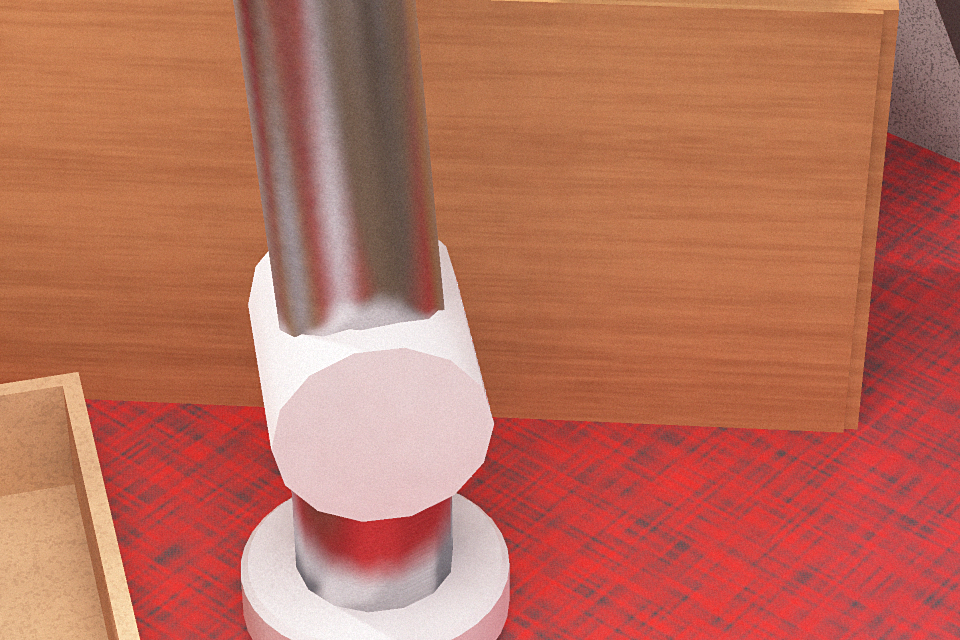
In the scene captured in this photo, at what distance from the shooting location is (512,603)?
1.536 meters

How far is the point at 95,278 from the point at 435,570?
287 mm

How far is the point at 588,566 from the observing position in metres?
1.559

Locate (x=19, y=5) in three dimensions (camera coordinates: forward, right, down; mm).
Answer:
(1514, -247, -169)

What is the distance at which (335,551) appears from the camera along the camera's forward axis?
1.460 m

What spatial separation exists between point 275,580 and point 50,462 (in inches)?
6.93

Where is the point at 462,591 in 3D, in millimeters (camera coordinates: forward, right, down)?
(1492, -9, 143)

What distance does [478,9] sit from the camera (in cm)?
149.4

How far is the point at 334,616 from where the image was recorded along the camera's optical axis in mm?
1477

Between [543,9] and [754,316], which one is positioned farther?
[754,316]

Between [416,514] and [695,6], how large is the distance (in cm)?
30.4

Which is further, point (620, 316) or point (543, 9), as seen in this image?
point (620, 316)

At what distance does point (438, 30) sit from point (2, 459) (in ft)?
1.145

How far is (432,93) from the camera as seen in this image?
1.528 metres

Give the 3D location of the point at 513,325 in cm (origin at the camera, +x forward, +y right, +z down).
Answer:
(162.0, 1.9, 0.3)

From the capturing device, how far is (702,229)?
1.569m

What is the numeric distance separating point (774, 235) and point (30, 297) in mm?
430

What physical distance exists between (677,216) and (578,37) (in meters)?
0.127

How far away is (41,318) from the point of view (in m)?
1.643

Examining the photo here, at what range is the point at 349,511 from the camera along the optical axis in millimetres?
1412
